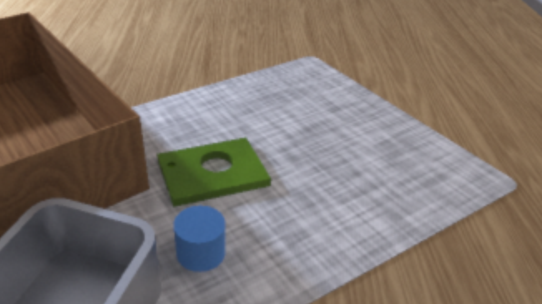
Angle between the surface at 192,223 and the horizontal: 0 degrees
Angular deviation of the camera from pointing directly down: 53 degrees
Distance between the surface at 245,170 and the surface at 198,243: 11 centimetres
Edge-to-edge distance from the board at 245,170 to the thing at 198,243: 3 centimetres
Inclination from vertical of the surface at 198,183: 89 degrees
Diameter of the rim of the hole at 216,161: 3 centimetres
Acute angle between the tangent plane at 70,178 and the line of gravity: 0 degrees
